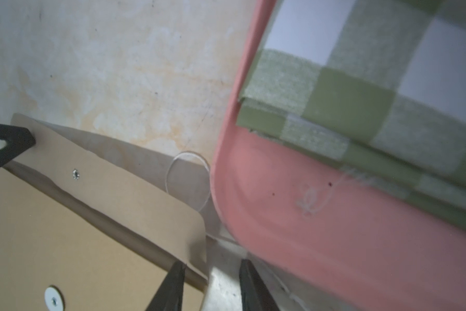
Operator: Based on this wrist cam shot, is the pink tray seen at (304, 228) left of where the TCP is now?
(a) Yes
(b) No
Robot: b
